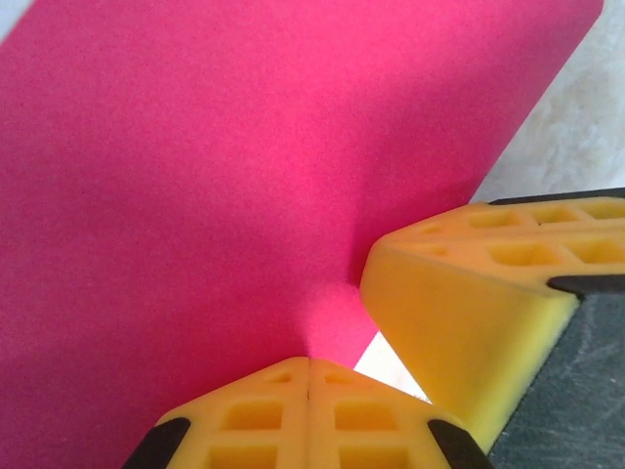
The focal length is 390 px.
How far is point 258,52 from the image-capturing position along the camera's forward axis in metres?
0.066

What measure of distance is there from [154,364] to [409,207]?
67 millimetres

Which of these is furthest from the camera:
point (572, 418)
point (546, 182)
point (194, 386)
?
point (546, 182)

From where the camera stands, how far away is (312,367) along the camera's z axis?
8.4cm

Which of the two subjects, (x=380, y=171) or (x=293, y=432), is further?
(x=380, y=171)

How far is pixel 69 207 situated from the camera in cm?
5.8

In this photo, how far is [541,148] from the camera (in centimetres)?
13.4

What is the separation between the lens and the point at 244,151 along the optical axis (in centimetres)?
7.0

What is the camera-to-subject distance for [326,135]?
7.7cm

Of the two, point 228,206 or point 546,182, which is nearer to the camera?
point 228,206

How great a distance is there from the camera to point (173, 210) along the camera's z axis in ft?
0.218

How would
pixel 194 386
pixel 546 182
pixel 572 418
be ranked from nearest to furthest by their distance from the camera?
1. pixel 572 418
2. pixel 194 386
3. pixel 546 182

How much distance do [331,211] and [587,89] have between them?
125mm

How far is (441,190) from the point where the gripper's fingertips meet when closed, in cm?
5.8

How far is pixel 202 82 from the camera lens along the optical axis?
63mm

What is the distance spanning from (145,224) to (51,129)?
1.9 cm

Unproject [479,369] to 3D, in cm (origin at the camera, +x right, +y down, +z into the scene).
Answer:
(2.8, 2.1, 6.1)

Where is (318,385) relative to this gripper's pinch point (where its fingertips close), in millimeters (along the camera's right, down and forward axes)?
(2, -5, -18)

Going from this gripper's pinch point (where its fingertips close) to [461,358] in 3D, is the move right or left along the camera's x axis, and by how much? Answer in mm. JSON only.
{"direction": "right", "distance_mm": 25}

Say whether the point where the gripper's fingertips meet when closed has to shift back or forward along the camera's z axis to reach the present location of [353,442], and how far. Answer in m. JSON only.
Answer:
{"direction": "back", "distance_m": 0.036}

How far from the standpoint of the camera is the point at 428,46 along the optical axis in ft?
0.275

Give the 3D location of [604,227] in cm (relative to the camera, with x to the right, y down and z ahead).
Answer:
(5.2, -0.2, 6.7)

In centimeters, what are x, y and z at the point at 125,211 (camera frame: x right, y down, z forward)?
(-3.0, -0.4, 6.3)

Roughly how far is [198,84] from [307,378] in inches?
2.33

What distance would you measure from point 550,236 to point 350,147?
0.135 ft

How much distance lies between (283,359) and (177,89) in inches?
2.39

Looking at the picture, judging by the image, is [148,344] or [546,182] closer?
[148,344]
